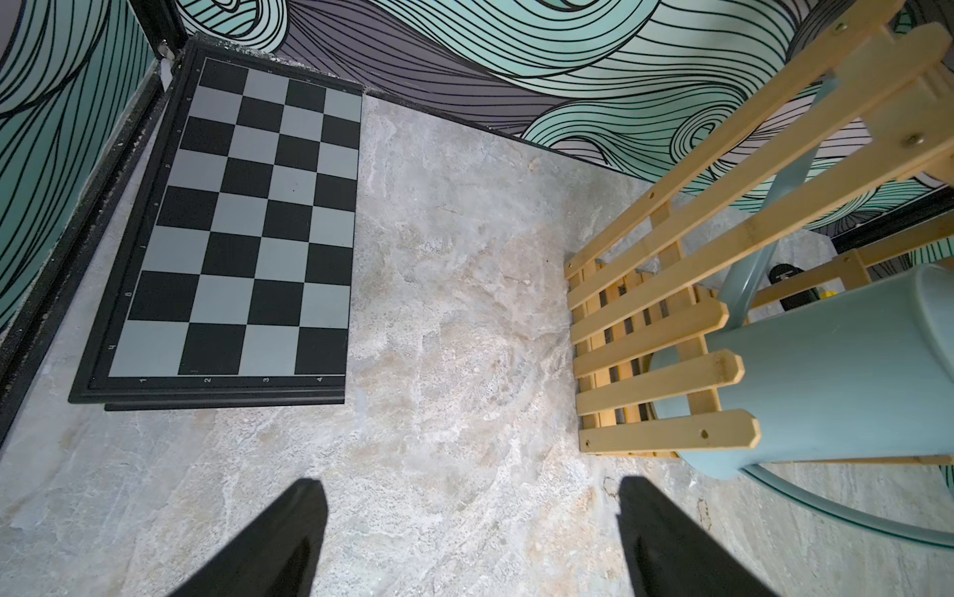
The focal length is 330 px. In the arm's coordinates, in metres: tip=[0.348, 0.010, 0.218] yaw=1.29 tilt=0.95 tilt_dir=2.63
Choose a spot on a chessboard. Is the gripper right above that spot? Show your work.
Chessboard: at (231, 222)
Where the gripper would land: (393, 481)
Offset right in the image ≈ -0.153 m
Offset up in the image ≈ 0.179 m
Image right, in the arm's axes = (cos(yaw), sin(yaw)) = (cos(1.29), sin(1.29)) = (0.277, 0.961)
Image up, in the arm's axes = (-sin(yaw), cos(yaw)) = (-0.961, 0.277)
Move = offset right * image right + offset up * image up = -0.153 * (0.277, 0.961) + 0.179 * (-0.961, 0.277) = (-0.214, -0.097) m
Target = tip + move = (0.348, 0.010) + (-0.214, -0.097) = (0.134, -0.087) m
Length of the move = sqrt((-0.214)^2 + (-0.097)^2) = 0.235 m
Lined up (within 0.02 m)? 0.235 >= 0.02, so no
